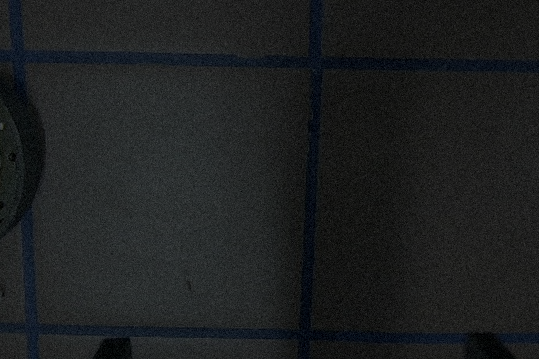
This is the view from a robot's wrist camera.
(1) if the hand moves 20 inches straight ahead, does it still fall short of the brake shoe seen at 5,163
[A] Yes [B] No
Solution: [B]
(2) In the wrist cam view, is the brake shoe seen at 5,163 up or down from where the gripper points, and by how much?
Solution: 0.7 inches up
